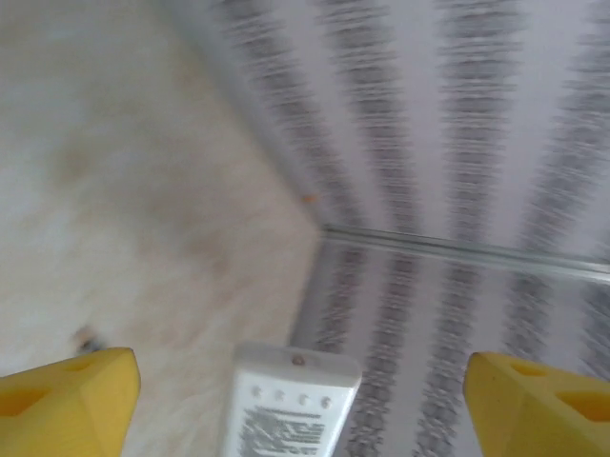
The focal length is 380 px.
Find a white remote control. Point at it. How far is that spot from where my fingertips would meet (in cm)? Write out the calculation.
Where the fingertips would meet: pixel (301, 368), depth ~ 9.4 cm
White remote control: pixel (293, 394), depth ~ 13.9 cm
Forward = object depth - fingertip depth = 13.9 - 9.4 = 4.5 cm
Right of the fingertips ~ -0.3 cm
Down from the fingertips ~ 2.6 cm
Distance = sqrt(forward**2 + right**2 + down**2) = sqrt(4.5**2 + (-0.3)**2 + 2.6**2) = 5.2 cm
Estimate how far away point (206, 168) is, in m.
0.541
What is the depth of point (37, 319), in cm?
35.8
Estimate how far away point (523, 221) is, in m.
0.710
